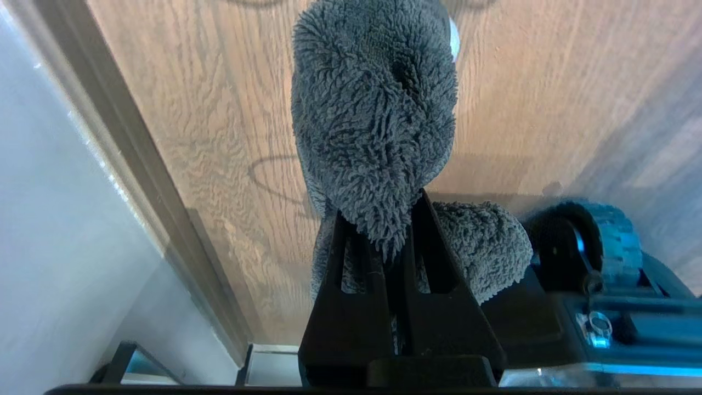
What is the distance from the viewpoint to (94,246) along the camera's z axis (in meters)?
0.397

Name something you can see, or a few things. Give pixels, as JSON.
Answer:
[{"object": "fuzzy dark grey cloth", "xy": [373, 120]}]

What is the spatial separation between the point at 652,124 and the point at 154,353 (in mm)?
737

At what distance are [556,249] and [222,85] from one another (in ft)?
1.599

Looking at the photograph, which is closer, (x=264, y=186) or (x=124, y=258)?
(x=124, y=258)

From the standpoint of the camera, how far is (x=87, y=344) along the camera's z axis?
1.314ft

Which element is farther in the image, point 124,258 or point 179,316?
point 179,316

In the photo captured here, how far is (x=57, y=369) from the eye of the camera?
36.2 cm

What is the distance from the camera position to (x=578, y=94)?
39.9cm

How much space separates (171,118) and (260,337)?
0.679 metres

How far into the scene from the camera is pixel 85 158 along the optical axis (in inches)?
14.59

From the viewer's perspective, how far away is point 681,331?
1.210 feet

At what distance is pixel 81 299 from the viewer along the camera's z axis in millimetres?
386

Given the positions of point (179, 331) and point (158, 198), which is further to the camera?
point (179, 331)

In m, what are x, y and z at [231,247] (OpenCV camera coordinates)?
(-0.210, 0.076, 0.642)

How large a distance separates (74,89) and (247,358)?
0.818 meters

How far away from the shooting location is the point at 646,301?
1.309ft

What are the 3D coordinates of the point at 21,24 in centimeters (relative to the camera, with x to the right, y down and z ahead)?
(-25.5, -14.1, 28.3)
